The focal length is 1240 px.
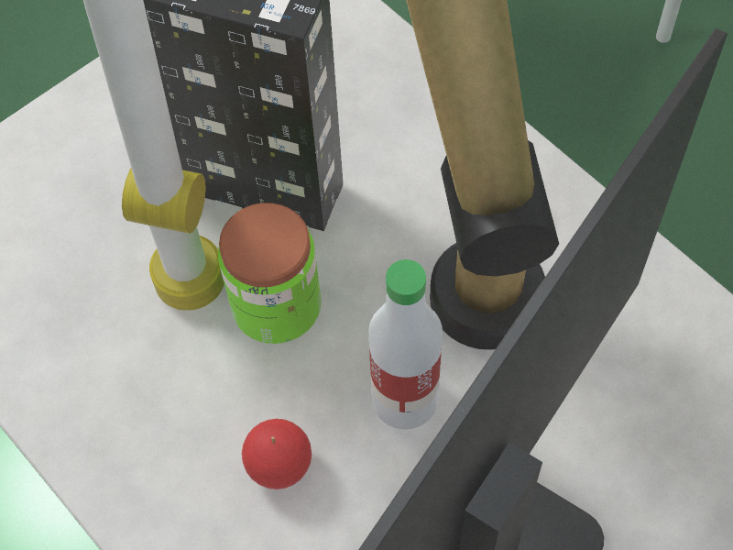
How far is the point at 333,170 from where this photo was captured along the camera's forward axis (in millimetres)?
1181

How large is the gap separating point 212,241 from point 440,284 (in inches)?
9.16

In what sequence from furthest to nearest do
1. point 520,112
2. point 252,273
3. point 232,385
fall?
point 232,385 → point 252,273 → point 520,112

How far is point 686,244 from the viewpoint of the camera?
2171 mm

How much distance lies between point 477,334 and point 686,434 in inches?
8.08

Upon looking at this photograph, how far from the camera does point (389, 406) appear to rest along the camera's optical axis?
107.5 cm

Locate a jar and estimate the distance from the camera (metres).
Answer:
(269, 272), 1.052 metres

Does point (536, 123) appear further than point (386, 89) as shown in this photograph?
Yes

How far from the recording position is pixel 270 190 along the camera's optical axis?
117.8cm

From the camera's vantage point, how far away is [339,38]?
132.9cm

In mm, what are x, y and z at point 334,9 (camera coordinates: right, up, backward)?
(-34, 288, -1348)

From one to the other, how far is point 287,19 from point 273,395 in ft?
1.150

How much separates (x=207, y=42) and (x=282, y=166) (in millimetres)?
165

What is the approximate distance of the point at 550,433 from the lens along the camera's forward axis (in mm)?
1108

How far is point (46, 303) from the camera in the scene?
1.183 metres

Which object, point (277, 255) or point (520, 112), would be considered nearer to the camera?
point (520, 112)

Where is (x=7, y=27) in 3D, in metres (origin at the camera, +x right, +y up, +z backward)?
(-0.706, 0.488, -2.443)

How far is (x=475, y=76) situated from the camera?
2.674 ft
